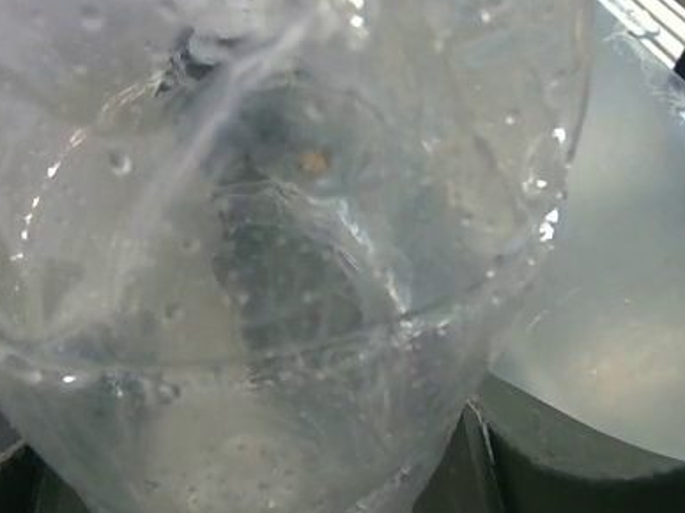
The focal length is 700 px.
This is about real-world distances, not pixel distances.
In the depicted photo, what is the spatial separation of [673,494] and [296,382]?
2.7cm

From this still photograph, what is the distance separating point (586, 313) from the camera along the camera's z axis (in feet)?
1.720

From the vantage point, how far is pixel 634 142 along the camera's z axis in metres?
0.653

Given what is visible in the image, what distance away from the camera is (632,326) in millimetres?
521

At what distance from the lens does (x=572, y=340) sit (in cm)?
50.8

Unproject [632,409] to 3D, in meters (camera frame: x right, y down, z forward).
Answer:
(0.192, 0.102, 0.478)

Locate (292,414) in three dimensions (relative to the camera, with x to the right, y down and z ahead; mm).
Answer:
(-4, 13, 56)

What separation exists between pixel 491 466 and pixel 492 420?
11 millimetres

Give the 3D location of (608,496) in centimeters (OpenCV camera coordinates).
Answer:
(2.0, 1.8, 5.3)

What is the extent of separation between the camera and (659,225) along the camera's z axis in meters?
0.589

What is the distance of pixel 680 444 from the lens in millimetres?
465

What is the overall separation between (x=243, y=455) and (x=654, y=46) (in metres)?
0.815

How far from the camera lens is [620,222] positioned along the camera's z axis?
1.926ft

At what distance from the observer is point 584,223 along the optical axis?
581mm

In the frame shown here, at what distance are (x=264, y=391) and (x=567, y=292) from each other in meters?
0.510

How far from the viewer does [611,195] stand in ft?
1.986
